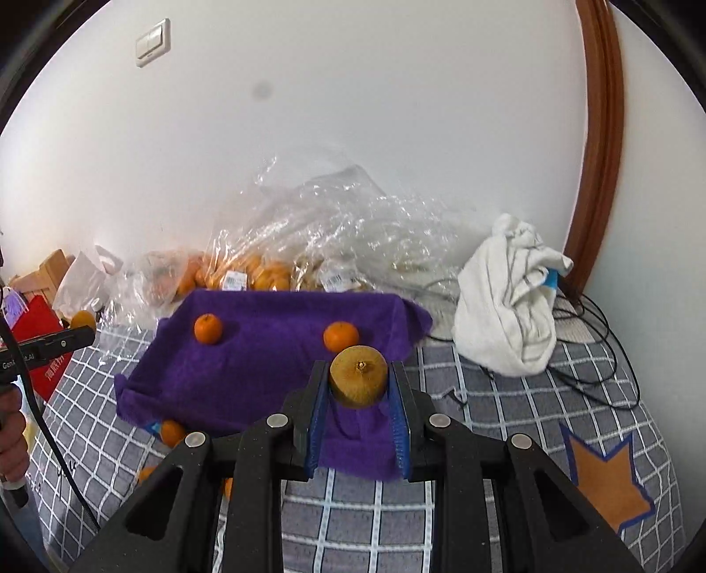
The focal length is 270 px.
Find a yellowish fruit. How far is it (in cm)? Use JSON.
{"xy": [358, 369], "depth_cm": 10.5}
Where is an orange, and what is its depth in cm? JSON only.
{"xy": [339, 335], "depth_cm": 30.6}
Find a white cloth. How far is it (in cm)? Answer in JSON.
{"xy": [503, 323], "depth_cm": 25.6}
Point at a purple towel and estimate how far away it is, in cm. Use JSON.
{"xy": [224, 386], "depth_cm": 28.0}
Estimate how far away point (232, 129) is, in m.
0.355
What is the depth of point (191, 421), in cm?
21.4
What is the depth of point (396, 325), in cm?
31.2
